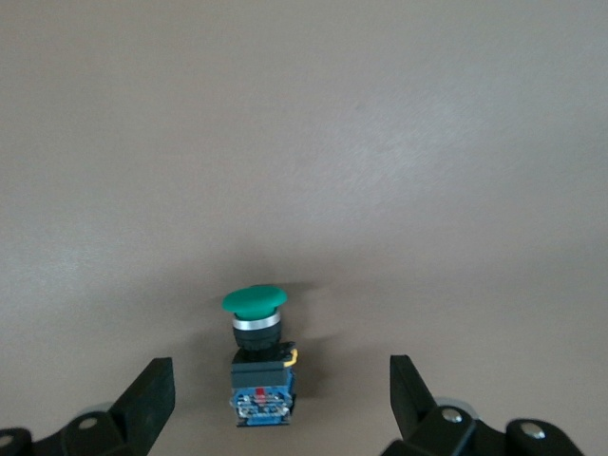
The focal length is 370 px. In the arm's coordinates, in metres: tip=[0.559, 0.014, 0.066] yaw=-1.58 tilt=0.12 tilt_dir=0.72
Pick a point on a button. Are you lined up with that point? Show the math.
Button: at (259, 360)
Going straight down, the gripper lands at: (297, 320)
Gap right in the image ~ -0.020 m
Gap up in the image ~ -0.017 m
Image right, in the arm's axes = (cos(yaw), sin(yaw)) = (cos(-1.58), sin(-1.58)) = (-0.009, -1.000)
Image up, in the arm's axes = (-sin(yaw), cos(yaw)) = (1.000, -0.009)
Move = gap right * image right + gap up * image up = -0.020 * (-0.009, -1.000) + (-0.017) * (1.000, -0.009) = (-0.017, 0.020) m
Goal = tip + move = (0.559, 0.014) + (-0.017, 0.020) = (0.542, 0.034) m
Length of the move = sqrt((-0.017)**2 + 0.020**2) = 0.026 m
Lined up (within 0.02 m)? 0.026 >= 0.02, so no
